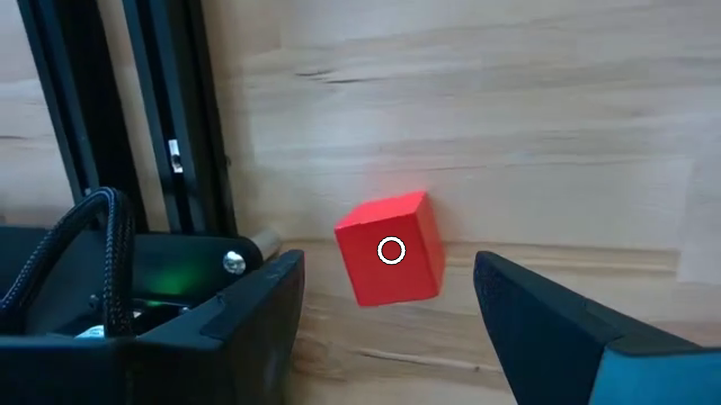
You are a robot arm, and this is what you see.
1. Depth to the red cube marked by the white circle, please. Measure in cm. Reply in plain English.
It's 12.1 centimetres away.
